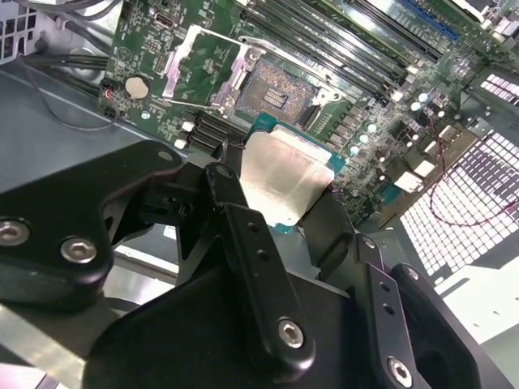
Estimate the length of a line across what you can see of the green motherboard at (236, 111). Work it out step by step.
Actual size ≈ 32.7 cm
Endpoints: (105, 111), (457, 111)
Size in pixels = 457 - 105 = 352 px
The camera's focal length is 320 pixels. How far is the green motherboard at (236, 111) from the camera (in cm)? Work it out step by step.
Distance = focal length × actual size / size in pixels = 320 × 32.7 / 352 = 29.7 cm
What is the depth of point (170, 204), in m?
0.102
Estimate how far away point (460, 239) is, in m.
0.251
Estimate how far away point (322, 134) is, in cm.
31.2
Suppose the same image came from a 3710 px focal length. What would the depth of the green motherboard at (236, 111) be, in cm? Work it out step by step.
Distance = focal length × actual size / size in pixels = 3710 × 32.7 / 352 = 344.7 cm
